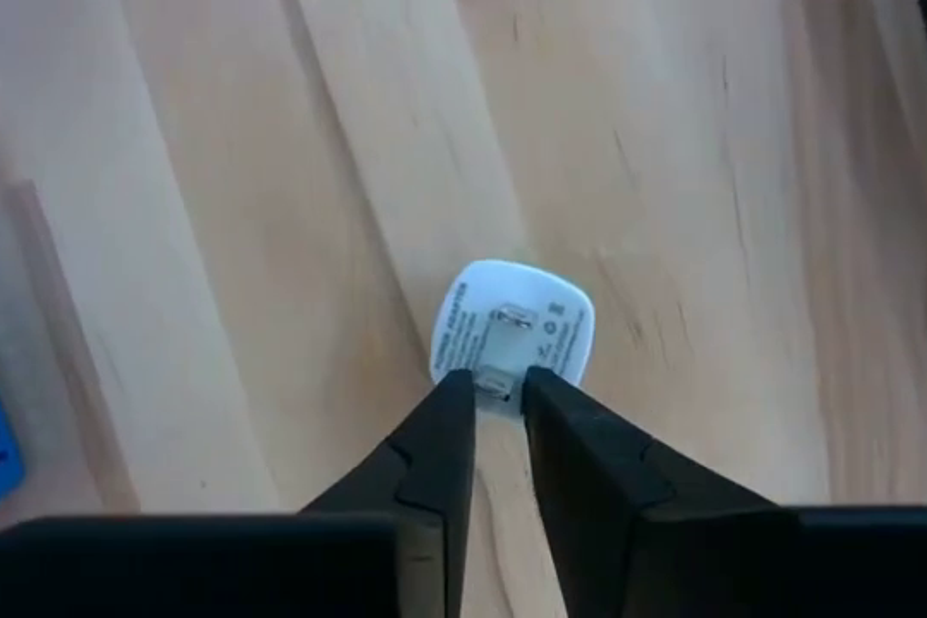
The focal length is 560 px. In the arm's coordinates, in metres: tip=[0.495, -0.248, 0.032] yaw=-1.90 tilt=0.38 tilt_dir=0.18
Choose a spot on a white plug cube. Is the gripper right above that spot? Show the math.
White plug cube: pixel (514, 321)
Where the gripper would land: (509, 398)
Gap right in the image ~ 0.001 m
Gap up in the image ~ 0.015 m
Image right, in the arm's axes = (cos(yaw), sin(yaw)) = (cos(-1.90), sin(-1.90)) = (-0.323, -0.946)
Image up, in the arm's axes = (-sin(yaw), cos(yaw)) = (0.946, -0.323)
Move = gap right * image right + gap up * image up = 0.001 * (-0.323, -0.946) + 0.015 * (0.946, -0.323) = (0.014, -0.006) m
Goal = tip + move = (0.495, -0.248) + (0.014, -0.006) = (0.509, -0.254) m
Length of the move = sqrt(0.014**2 + (-0.006)**2) = 0.015 m
Lined up (within 0.02 m)? 0.015 < 0.02, so yes
